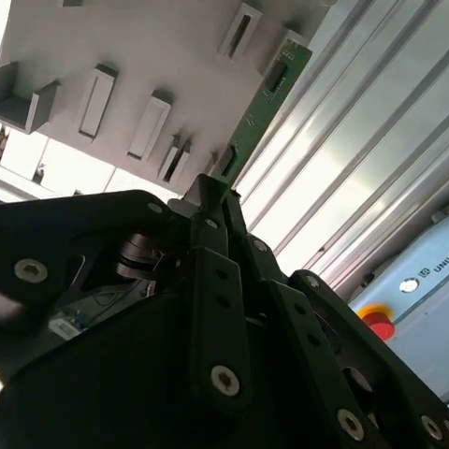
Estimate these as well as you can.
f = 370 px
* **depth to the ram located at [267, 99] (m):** 0.155
